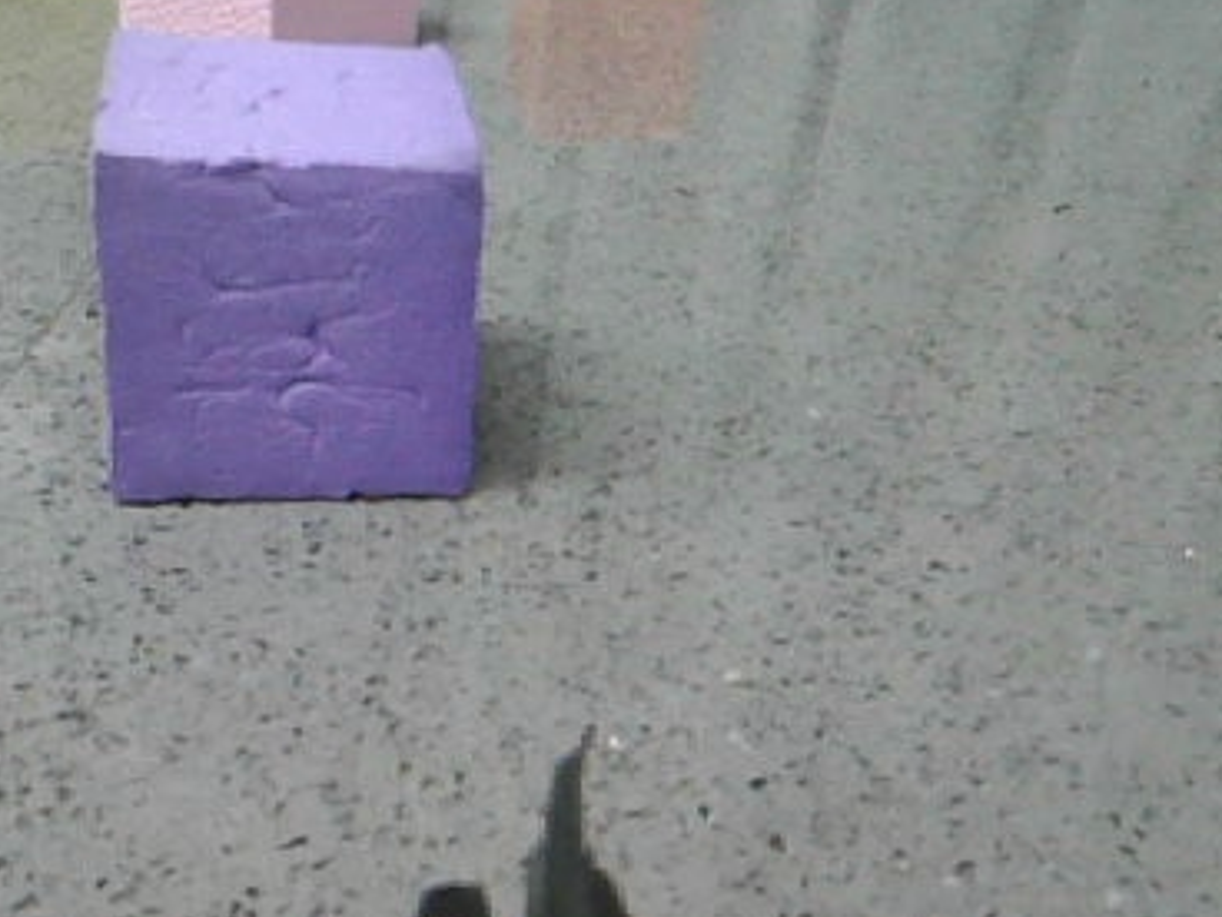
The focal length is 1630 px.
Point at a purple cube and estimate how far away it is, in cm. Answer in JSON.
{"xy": [290, 194], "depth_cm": 24.4}
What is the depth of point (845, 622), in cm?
25.3
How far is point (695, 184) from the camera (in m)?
0.41
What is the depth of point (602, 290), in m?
0.35
